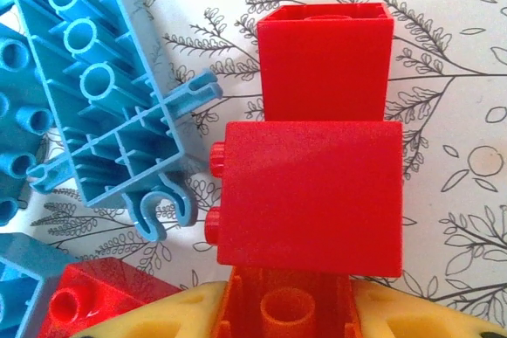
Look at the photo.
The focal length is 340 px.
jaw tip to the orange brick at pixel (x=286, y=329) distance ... 1.5 cm.
